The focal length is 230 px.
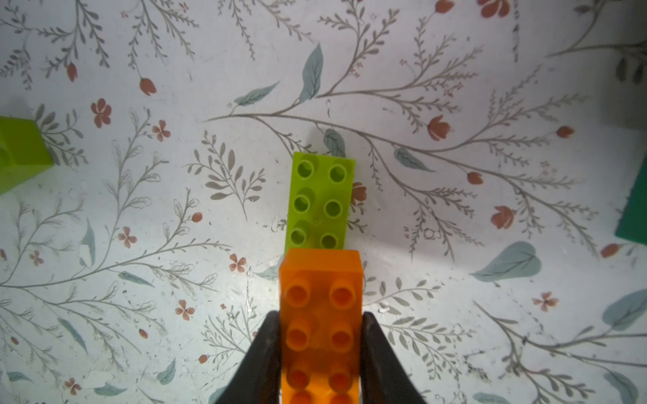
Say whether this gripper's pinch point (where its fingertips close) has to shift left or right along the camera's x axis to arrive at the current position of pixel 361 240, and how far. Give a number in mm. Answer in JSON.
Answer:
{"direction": "right", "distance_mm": 23}

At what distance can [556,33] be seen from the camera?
0.107 metres

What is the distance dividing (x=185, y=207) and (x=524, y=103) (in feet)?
0.664

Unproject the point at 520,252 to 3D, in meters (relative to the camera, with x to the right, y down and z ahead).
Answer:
(0.108, 0.028, 0.122)

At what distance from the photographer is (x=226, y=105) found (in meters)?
0.137

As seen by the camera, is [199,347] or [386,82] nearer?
[386,82]

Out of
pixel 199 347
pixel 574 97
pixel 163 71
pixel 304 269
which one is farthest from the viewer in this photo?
pixel 199 347

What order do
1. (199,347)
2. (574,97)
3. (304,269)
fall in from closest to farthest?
1. (304,269)
2. (574,97)
3. (199,347)

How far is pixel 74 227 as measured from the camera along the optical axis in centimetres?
16.7

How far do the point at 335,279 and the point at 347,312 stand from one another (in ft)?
0.042

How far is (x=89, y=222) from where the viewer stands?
0.538ft

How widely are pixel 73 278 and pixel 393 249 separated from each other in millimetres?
238

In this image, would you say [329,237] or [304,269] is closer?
[304,269]

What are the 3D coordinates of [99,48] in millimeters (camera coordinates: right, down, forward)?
(-142, -89, 145)

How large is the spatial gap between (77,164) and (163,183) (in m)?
0.069

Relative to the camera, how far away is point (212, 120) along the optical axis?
5.49 inches

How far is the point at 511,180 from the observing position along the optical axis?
118mm

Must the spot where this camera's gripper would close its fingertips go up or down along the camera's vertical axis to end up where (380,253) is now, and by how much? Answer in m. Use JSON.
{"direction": "up", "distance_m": 0.020}

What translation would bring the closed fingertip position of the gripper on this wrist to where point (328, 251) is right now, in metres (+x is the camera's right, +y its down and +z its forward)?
(0.003, -0.029, 0.001)

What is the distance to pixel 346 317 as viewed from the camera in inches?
3.27

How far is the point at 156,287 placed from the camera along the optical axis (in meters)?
0.162

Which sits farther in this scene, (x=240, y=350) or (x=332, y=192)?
(x=240, y=350)

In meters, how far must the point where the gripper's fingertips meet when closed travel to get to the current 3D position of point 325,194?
0.055

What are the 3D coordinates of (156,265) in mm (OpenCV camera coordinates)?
(-116, 45, 160)

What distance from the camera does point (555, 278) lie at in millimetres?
121

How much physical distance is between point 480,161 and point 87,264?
0.272 meters
